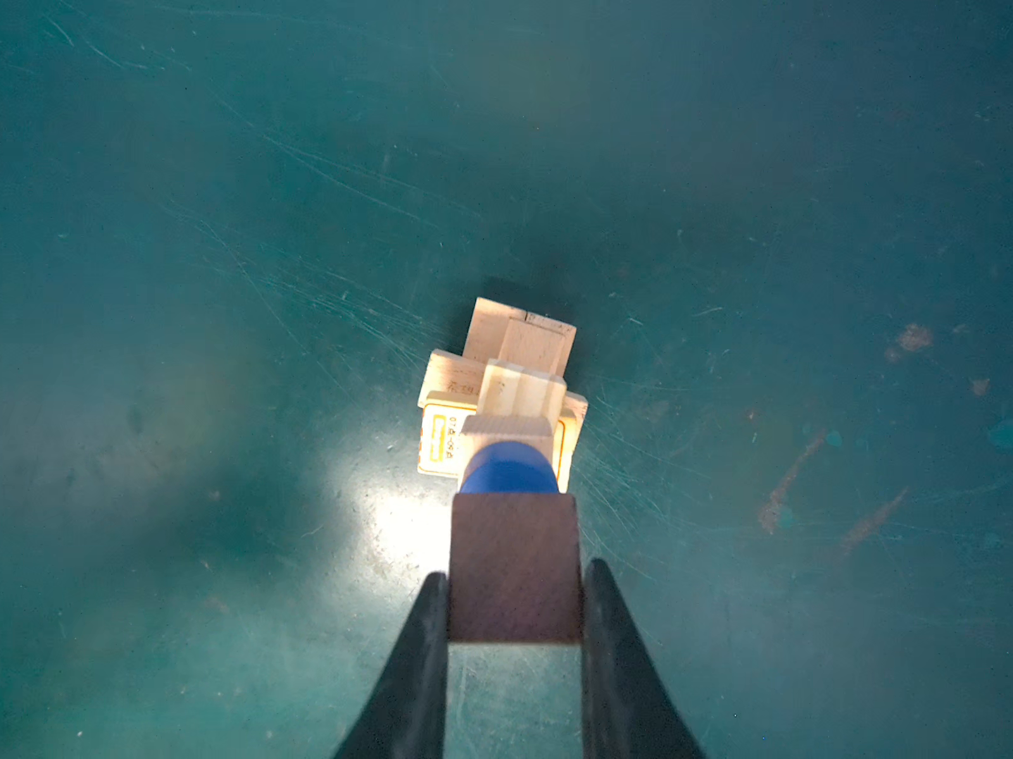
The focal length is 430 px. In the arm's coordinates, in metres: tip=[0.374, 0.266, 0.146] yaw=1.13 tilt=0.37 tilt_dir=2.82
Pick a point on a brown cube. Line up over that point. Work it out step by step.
Brown cube: at (516, 562)
Going straight down, the gripper lands at: (486, 591)
Offset right in the picture ≈ 0.006 m
Offset up in the picture ≈ 0.010 m
Picture right, in the arm's axes = (cos(yaw), sin(yaw)) = (cos(1.13), sin(1.13)) = (0.427, 0.904)
Picture up, in the arm's axes = (-sin(yaw), cos(yaw)) = (-0.904, 0.427)
Move = offset right × picture right + offset up × picture up = 0.006 × (0.427, 0.904) + 0.010 × (-0.904, 0.427) = (-0.006, 0.010) m
New position = tip + move = (0.374, 0.266) + (-0.006, 0.010) = (0.368, 0.276) m
Distance to move = √((-0.006)² + 0.010²) = 0.012 m
Lined up already (within 0.02 m)? 0.012 < 0.02, so yes
